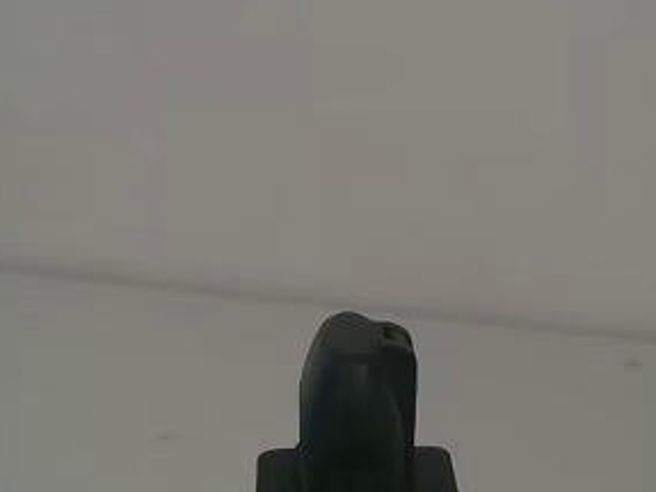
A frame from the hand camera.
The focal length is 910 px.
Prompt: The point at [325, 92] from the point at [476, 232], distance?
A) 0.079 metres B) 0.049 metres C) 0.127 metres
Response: C

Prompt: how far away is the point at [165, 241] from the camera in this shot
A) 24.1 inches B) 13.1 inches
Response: A

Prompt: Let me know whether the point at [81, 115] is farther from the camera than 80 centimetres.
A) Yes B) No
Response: B

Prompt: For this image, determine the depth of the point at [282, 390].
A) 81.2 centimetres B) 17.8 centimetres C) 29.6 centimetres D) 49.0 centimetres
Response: D

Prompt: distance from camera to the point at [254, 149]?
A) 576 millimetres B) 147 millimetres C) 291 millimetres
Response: A

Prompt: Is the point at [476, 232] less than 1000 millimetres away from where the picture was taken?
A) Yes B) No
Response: A

